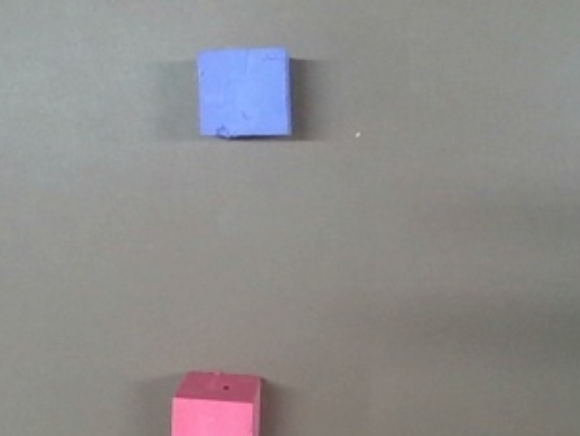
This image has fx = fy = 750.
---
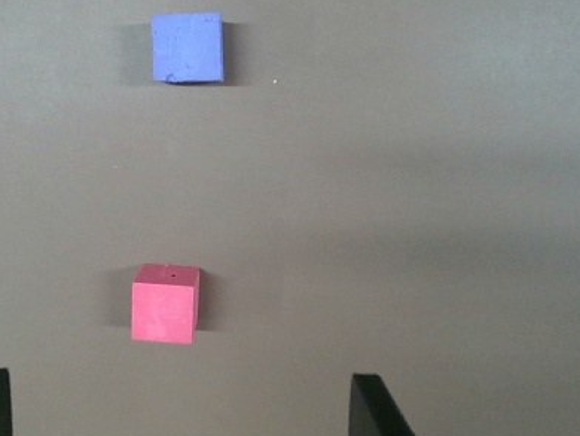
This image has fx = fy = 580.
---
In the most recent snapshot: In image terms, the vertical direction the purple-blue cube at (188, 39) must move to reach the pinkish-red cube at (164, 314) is down.
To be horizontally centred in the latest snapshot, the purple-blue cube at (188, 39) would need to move right.
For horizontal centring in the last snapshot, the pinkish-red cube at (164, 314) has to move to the right.
